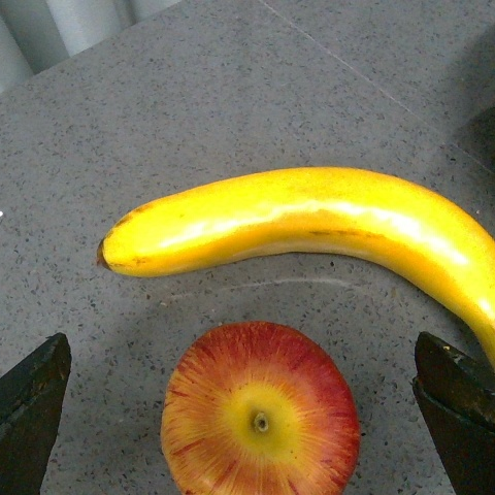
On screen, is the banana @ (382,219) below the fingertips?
No.
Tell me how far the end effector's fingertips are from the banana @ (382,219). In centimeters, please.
About 10.9 cm.
